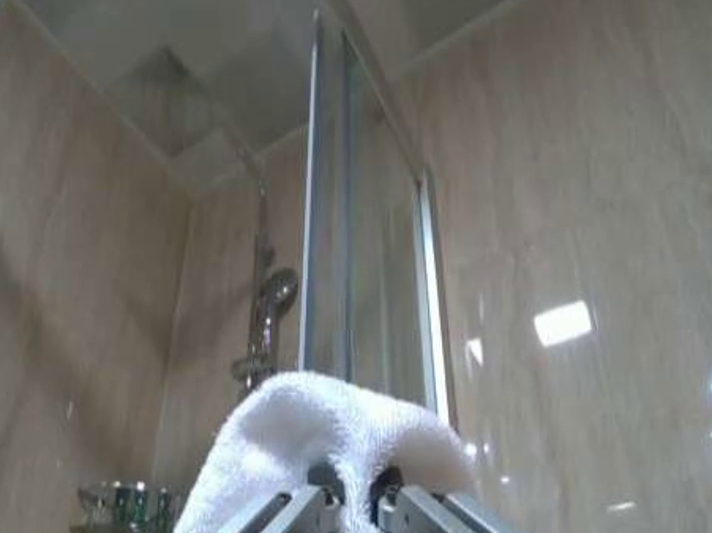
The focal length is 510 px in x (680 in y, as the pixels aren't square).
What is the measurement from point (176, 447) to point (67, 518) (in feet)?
0.991

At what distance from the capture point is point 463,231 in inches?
47.46

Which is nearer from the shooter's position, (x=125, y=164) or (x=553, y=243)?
(x=553, y=243)

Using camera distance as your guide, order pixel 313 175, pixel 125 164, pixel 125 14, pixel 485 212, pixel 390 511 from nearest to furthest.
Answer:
pixel 390 511 → pixel 313 175 → pixel 485 212 → pixel 125 14 → pixel 125 164

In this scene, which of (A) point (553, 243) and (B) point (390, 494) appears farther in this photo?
(A) point (553, 243)

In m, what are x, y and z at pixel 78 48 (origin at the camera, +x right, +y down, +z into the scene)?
(-0.776, -0.457, 1.419)

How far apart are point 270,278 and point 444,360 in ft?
1.868

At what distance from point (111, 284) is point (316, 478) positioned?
137.3cm

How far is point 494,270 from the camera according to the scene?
1.126 m

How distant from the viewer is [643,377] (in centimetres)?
90.2

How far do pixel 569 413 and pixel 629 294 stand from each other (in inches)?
8.02

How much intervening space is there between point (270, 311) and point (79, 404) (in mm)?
510

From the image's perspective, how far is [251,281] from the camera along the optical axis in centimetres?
146.9

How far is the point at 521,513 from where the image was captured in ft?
2.962

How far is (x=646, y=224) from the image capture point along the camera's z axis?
39.86 inches

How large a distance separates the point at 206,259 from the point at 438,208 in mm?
764

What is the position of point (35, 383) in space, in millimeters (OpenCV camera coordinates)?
(-748, 205, 1143)

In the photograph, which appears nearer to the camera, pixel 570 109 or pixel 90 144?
pixel 570 109

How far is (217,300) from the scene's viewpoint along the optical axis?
4.959 feet

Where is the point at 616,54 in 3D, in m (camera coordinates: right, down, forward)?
(0.580, -0.353, 1.201)

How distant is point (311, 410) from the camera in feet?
0.696

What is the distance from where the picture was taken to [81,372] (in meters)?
1.254

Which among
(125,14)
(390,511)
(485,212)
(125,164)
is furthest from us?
(125,164)
